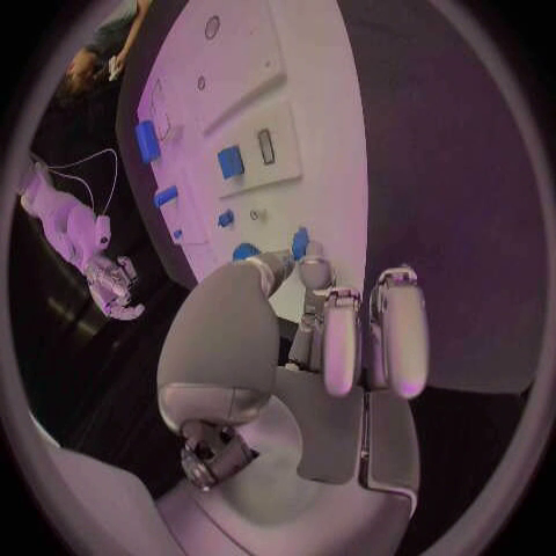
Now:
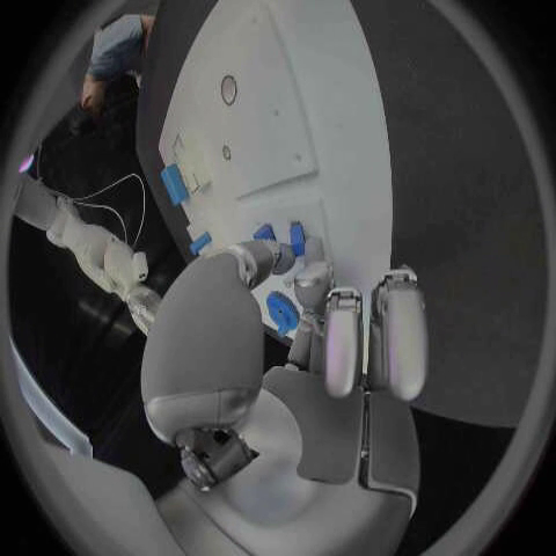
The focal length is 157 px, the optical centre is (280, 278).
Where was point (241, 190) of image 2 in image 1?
[211, 117]
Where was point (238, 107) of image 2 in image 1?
[218, 37]
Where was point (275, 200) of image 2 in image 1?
[243, 118]
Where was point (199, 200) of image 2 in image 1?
[170, 155]
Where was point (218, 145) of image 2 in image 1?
[194, 79]
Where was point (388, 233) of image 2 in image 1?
[362, 124]
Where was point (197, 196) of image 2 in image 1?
[168, 149]
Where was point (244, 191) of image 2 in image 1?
[214, 116]
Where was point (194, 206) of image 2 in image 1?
[164, 164]
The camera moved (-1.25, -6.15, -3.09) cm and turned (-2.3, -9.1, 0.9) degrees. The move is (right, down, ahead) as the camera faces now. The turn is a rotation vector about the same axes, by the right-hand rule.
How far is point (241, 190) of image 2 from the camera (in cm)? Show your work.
Match in image 1: (211, 117)
Lens distortion: too large to triangulate
Estimated depth ~ 15.5 cm
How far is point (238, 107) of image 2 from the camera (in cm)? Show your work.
Match in image 1: (218, 37)
Lens distortion: too large to triangulate
Estimated depth ~ 10.2 cm
